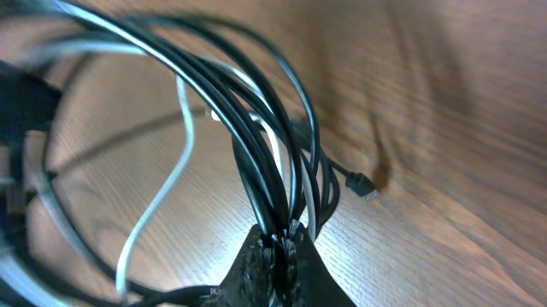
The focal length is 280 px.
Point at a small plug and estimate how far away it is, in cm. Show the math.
Pixel: (360, 183)
Endpoints: (347, 175), (374, 195)
Apparent size = √((374 − 347)² + (195 − 175)²) = 34 px
Physical size ≈ 2.5 cm
Depth = focal length × physical size ÷ apparent size = 280 × 2.5 ÷ 34 = 20.6 cm
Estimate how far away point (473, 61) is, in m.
0.20
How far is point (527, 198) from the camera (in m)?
0.18
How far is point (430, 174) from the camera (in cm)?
20.1
